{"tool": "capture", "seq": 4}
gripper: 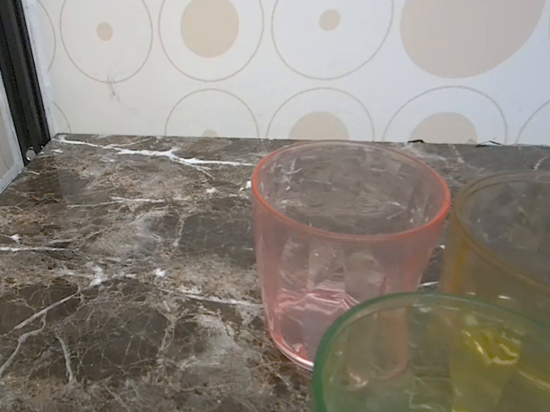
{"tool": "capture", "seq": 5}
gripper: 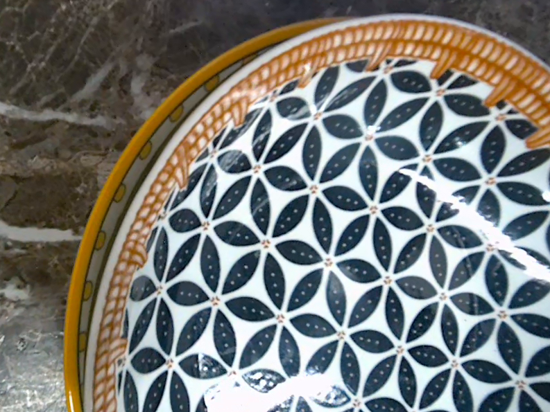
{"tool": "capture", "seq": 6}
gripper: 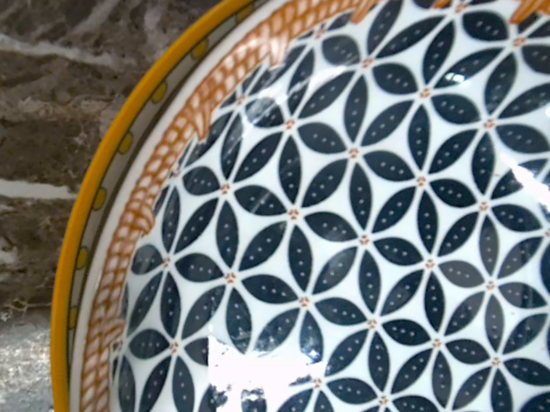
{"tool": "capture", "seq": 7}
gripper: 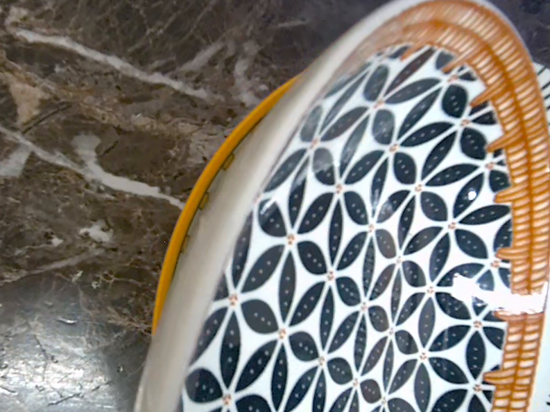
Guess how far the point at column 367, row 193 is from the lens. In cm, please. About 17.2 centimeters from the camera.
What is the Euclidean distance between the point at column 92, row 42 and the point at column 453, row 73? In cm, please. It comes to 12.3 centimeters.
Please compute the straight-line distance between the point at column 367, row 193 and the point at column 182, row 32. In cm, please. Estimated: 9.1 centimeters.
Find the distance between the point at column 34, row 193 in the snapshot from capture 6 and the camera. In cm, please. Looks like 13.5 centimeters.
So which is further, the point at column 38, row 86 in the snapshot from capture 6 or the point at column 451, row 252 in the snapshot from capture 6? It's the point at column 451, row 252 in the snapshot from capture 6.
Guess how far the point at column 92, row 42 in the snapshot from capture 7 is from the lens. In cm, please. I'd say 17.0 centimeters.
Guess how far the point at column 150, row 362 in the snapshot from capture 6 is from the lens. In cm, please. 12.3 centimeters from the camera.
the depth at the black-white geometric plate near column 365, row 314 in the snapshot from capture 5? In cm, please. About 19.6 centimeters from the camera.
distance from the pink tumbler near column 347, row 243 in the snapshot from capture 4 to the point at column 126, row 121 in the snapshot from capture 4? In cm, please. The distance is about 37.9 centimeters.
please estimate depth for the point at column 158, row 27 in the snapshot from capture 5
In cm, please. Roughly 17.6 centimeters.
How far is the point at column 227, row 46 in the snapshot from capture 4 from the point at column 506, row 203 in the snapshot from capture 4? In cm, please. That's roughly 30.9 centimeters.
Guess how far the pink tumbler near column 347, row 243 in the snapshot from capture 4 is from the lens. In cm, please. Looks like 20.5 centimeters.
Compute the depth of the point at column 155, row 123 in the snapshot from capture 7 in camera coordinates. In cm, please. The point at column 155, row 123 in the snapshot from capture 7 sits about 18.4 centimeters away.
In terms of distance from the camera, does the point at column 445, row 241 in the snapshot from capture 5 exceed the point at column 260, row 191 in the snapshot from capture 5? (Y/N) Y
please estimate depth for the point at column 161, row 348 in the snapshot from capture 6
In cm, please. Roughly 12.6 centimeters.
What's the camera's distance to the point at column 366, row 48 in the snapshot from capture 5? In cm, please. 15.8 centimeters, roughly.
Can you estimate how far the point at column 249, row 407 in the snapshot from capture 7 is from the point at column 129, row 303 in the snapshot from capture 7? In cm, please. About 7.1 centimeters, straight-line.
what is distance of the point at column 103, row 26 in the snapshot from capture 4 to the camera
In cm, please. 46.1 centimeters from the camera.
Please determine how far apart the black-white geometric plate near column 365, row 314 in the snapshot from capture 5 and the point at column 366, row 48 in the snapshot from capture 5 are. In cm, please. Around 9.2 centimeters.
